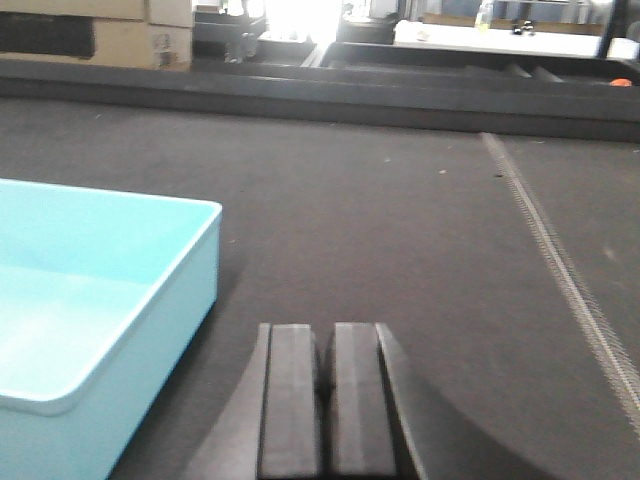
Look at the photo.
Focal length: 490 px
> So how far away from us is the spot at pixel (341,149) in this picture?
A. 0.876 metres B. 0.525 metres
A
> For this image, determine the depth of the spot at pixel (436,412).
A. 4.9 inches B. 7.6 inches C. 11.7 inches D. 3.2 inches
D
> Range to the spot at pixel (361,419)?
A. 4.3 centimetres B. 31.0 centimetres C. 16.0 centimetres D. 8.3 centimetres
D
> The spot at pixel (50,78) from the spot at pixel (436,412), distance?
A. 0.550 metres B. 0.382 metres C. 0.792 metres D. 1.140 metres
D
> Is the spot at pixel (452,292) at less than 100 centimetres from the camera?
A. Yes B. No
A
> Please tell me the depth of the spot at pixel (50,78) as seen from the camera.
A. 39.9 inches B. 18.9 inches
A
